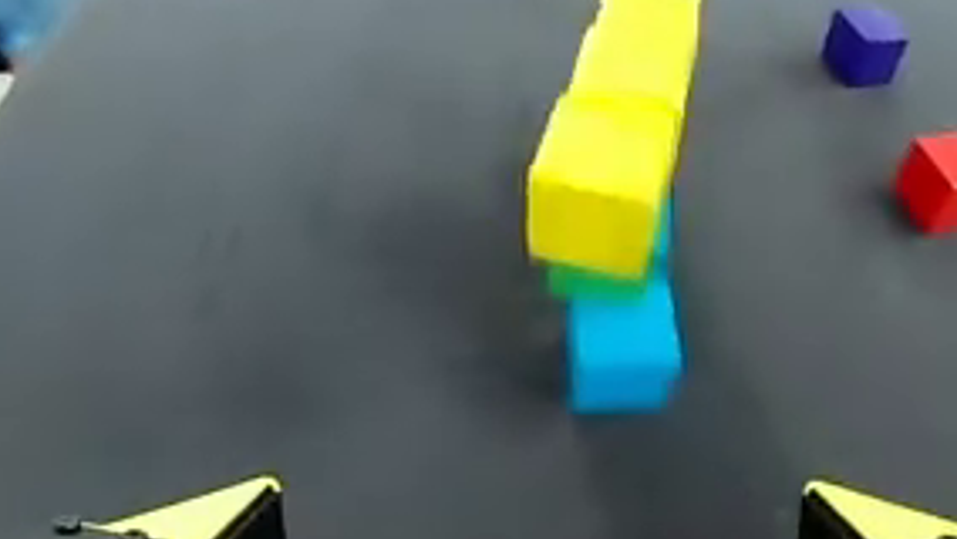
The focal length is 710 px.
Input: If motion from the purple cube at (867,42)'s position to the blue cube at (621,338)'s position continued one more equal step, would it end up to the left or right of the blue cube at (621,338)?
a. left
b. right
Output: a
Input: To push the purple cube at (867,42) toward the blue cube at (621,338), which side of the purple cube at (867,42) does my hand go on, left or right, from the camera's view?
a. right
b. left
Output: a
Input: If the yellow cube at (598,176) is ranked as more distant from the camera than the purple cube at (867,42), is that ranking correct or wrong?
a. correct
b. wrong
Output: b
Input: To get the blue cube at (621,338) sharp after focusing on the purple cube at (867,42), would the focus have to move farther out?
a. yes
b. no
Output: b
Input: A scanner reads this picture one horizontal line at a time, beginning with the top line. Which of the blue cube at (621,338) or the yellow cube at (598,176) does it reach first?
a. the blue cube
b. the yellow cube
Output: b
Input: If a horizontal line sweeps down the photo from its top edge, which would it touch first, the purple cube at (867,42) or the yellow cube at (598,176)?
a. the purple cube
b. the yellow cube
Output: a
